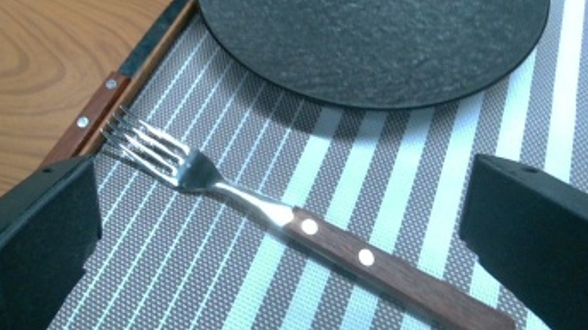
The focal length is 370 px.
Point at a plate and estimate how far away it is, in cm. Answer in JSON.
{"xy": [373, 12], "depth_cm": 22.8}
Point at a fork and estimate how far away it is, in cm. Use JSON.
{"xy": [293, 226], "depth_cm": 17.2}
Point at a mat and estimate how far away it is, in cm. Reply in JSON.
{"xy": [327, 153], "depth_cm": 19.7}
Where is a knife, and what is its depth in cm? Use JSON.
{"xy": [99, 108], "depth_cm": 20.3}
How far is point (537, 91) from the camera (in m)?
0.208
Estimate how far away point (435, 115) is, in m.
0.204
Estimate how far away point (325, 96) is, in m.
0.189
